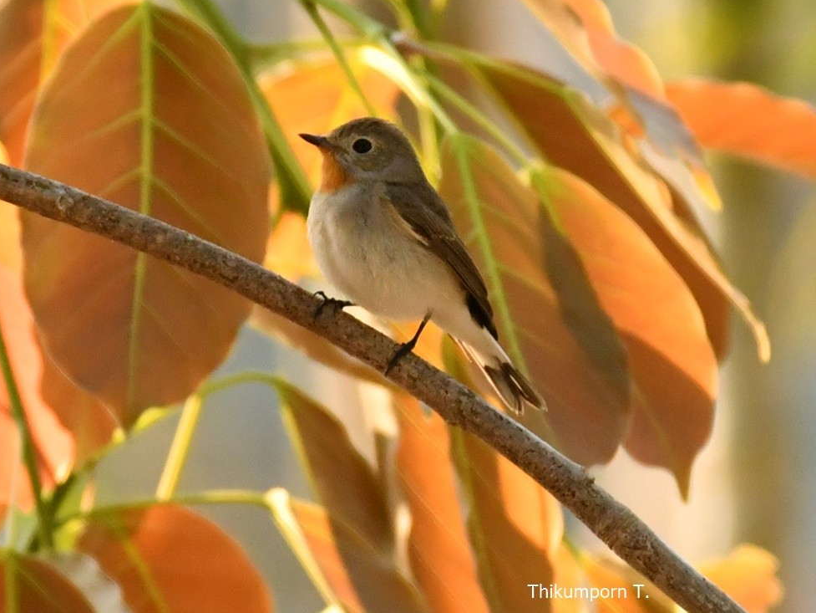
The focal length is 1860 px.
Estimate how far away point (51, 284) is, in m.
0.481
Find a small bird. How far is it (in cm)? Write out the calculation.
Position in the image: (403, 248)
Opposite edges: (323, 136), (519, 413)
Apparent size = √((519 - 323)² + (413 - 136)²) = 339 px
Physical size ≈ 10.9 cm
Distance from the camera = focal length · physical size / apparent size = 1860 · 10.9 / 339 = 59.8 cm
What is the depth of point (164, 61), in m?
0.510
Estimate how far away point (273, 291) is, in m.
0.455
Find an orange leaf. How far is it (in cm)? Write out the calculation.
Position in the image: (154, 172)
Opposite edges: (128, 422), (158, 9)
Apparent size = √((158 - 128)² + (422 - 9)²) = 414 px
Physical size ≈ 11.0 cm
Distance from the camera = focal length · physical size / apparent size = 1860 · 11.0 / 414 = 49.4 cm
